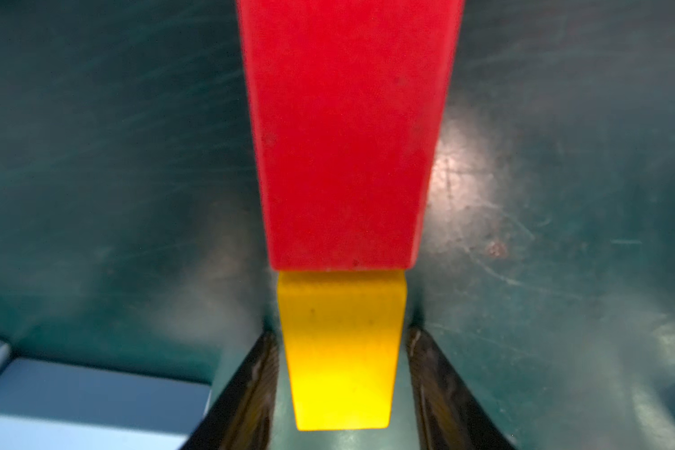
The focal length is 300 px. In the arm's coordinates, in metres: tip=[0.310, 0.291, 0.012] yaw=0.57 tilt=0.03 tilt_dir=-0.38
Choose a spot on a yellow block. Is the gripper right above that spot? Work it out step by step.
Yellow block: at (342, 310)
Spot straight below the gripper: (350, 365)
Error right in the picture ≈ -0.004 m
Error up in the picture ≈ 0.037 m
Picture right, in the arm's axes = (cos(yaw), sin(yaw)) = (cos(0.57), sin(0.57)) = (0.842, 0.540)
Picture up, in the arm's axes = (-sin(yaw), cos(yaw)) = (-0.540, 0.842)
Move = error right × picture right + error up × picture up = -0.004 × (0.842, 0.540) + 0.037 × (-0.540, 0.842) = (-0.023, 0.029) m
New position = tip + move = (0.310, 0.291) + (-0.023, 0.029) = (0.287, 0.320) m
Length of the move = √((-0.023)² + 0.029²) = 0.037 m
Lined up (within 0.02 m)? 0.037 ≥ 0.02, so no
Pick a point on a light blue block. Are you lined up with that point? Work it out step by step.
Light blue block: at (57, 414)
Spot straight below the gripper: (350, 365)
Error right in the picture ≈ -0.083 m
Error up in the picture ≈ -0.001 m
Picture right, in the arm's axes = (cos(yaw), sin(yaw)) = (cos(0.57), sin(0.57)) = (0.842, 0.540)
Picture up, in the arm's axes = (-sin(yaw), cos(yaw)) = (-0.540, 0.842)
Move = error right × picture right + error up × picture up = -0.083 × (0.842, 0.540) + (-0.001) × (-0.540, 0.842) = (-0.069, -0.046) m
New position = tip + move = (0.310, 0.291) + (-0.069, -0.046) = (0.241, 0.245) m
Length of the move = √((-0.069)² + (-0.046)²) = 0.083 m
Lined up (within 0.02 m)? 0.083 ≥ 0.02, so no
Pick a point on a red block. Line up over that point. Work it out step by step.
Red block: at (333, 190)
Spot straight below the gripper: (350, 365)
Error right in the picture ≈ -0.006 m
Error up in the picture ≈ 0.065 m
Picture right, in the arm's axes = (cos(yaw), sin(yaw)) = (cos(0.57), sin(0.57)) = (0.842, 0.540)
Picture up, in the arm's axes = (-sin(yaw), cos(yaw)) = (-0.540, 0.842)
Move = error right × picture right + error up × picture up = -0.006 × (0.842, 0.540) + 0.065 × (-0.540, 0.842) = (-0.040, 0.051) m
New position = tip + move = (0.310, 0.291) + (-0.040, 0.051) = (0.270, 0.342) m
Length of the move = √((-0.040)² + 0.051²) = 0.065 m
Lined up already (within 0.02 m)? 0.065 ≥ 0.02, so no
